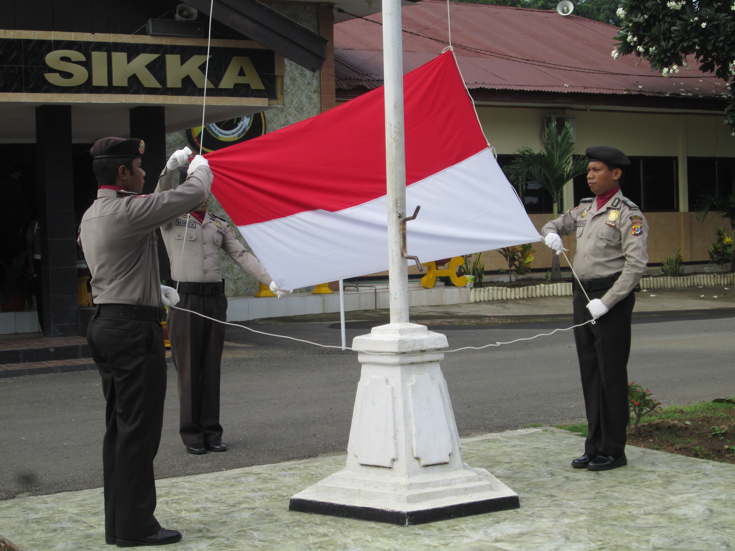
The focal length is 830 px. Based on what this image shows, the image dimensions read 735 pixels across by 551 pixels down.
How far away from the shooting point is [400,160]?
4.78 m

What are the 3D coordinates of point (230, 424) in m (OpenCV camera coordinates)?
(-1.21, 1.31, 7.31)

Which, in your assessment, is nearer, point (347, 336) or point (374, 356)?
point (374, 356)

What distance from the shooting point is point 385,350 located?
4617 mm

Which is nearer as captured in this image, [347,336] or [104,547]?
[104,547]

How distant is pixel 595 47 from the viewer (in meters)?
24.8

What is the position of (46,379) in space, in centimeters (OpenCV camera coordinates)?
(-374, 121, 965)

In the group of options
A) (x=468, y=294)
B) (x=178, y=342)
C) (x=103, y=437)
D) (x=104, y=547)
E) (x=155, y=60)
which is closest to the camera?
(x=104, y=547)

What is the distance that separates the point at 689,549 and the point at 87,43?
967 cm

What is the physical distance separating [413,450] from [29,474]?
2.99 meters

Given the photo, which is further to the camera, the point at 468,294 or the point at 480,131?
the point at 468,294

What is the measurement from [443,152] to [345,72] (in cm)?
1286

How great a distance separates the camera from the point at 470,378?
30.5ft

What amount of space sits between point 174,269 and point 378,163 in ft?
6.22

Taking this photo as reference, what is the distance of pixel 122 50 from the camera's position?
435 inches

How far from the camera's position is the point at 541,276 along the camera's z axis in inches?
822

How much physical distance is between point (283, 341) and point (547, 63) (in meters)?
13.1

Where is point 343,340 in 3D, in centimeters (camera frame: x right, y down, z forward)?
(-21, 57, 726)

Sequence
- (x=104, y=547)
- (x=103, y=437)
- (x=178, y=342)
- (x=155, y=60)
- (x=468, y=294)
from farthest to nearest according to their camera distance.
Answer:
(x=468, y=294)
(x=155, y=60)
(x=178, y=342)
(x=103, y=437)
(x=104, y=547)

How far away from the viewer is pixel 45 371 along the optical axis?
1003 centimetres

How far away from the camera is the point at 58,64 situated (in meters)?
10.7

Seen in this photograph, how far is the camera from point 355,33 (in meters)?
21.3

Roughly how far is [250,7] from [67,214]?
12.6 ft
